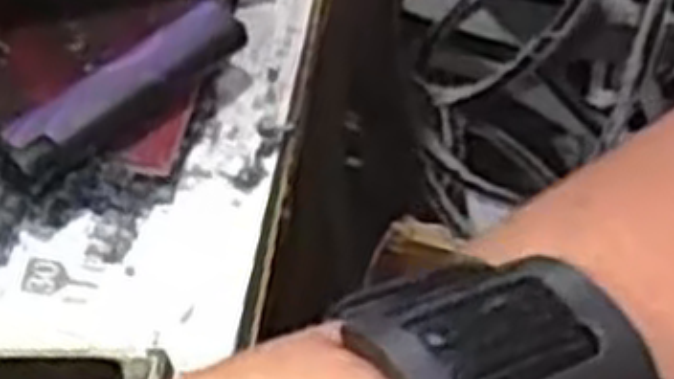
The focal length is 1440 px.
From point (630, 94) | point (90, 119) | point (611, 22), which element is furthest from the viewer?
point (611, 22)

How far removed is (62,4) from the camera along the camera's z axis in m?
0.407

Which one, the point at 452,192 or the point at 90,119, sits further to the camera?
the point at 452,192

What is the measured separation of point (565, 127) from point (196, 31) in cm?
35.5

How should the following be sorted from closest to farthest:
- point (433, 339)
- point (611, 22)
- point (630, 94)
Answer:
point (433, 339), point (630, 94), point (611, 22)

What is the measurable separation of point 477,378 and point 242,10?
0.814 feet

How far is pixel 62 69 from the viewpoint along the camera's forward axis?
1.299 ft

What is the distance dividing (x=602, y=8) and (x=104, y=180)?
352 mm

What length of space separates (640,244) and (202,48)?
0.628 ft

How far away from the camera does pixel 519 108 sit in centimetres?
70.3

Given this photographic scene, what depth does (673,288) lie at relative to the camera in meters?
0.216

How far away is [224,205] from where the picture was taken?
0.381 meters

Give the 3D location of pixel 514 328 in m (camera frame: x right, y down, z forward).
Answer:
(0.025, 0.019, 0.201)

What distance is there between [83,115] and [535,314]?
7.63 inches

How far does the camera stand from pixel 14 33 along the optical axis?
40.2 cm

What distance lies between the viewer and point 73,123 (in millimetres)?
367

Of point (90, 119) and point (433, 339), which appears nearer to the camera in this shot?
point (433, 339)

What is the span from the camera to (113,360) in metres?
0.285

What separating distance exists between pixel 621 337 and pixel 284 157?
199 mm

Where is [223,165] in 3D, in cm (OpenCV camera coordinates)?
(-3.1, -0.6, 38.8)

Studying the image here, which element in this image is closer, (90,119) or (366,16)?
(90,119)

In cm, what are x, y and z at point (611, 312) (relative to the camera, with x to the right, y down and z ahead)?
(4.0, 1.8, 20.9)

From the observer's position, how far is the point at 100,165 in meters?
0.372
